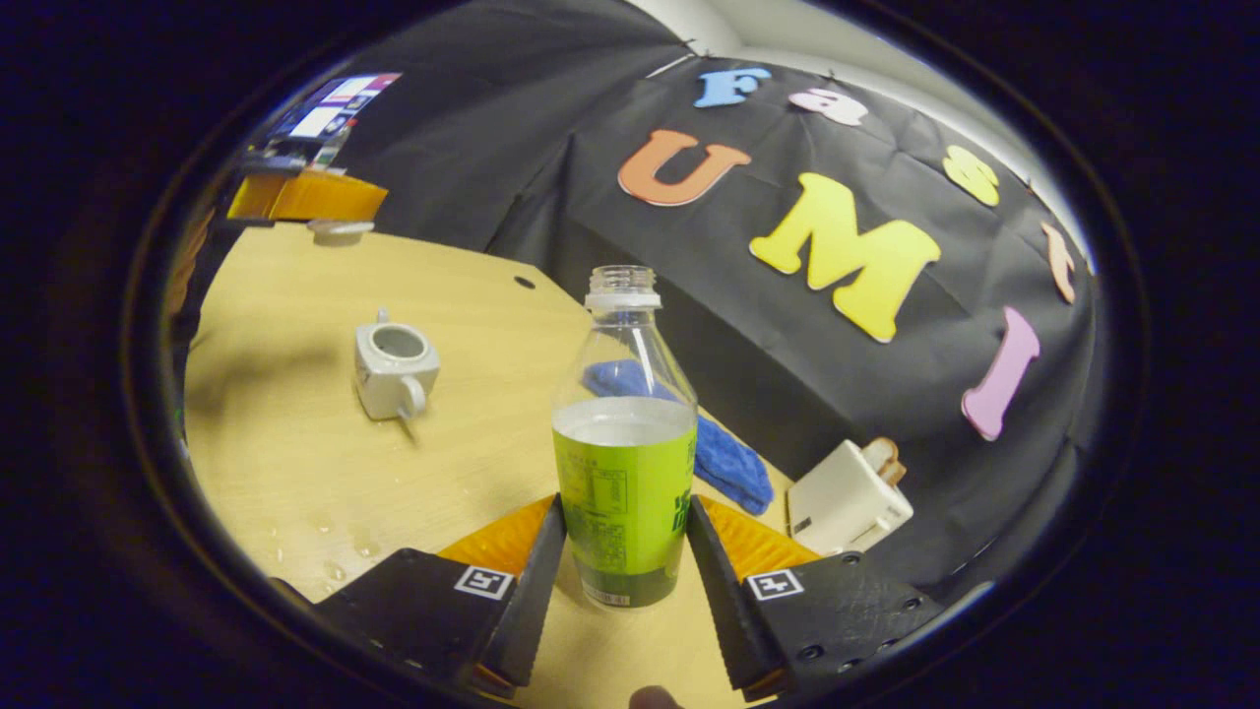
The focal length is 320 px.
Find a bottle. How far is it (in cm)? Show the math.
Position in the image: (623, 402)
Edges: (553, 436), (695, 436)
Size in pixels = 695 - 553 = 142 px
Real size ≈ 5.1 cm
Depth = focal length × real size / size in pixels = 320 × 5.1 / 142 = 11.5 cm
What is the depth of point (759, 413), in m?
0.577
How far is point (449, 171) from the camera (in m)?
0.649
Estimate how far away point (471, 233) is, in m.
0.862
